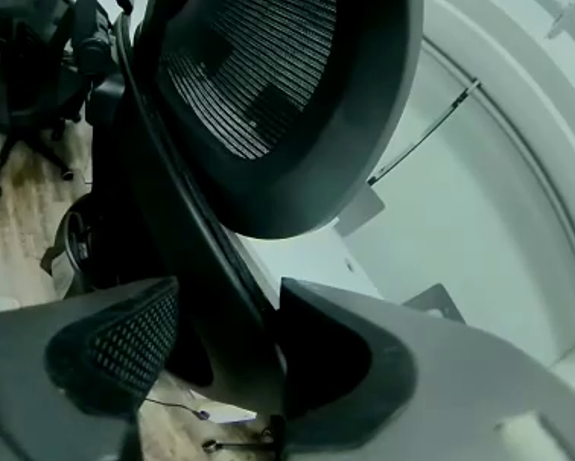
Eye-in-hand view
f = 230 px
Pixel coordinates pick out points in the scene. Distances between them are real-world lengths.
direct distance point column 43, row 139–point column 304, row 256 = 149.2 centimetres
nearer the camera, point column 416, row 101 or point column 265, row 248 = point column 265, row 248
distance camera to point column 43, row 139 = 75.3 centimetres
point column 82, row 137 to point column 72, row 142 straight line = 9.4 centimetres
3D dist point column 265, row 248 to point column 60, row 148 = 130.6 centimetres
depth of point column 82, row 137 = 98.7 centimetres
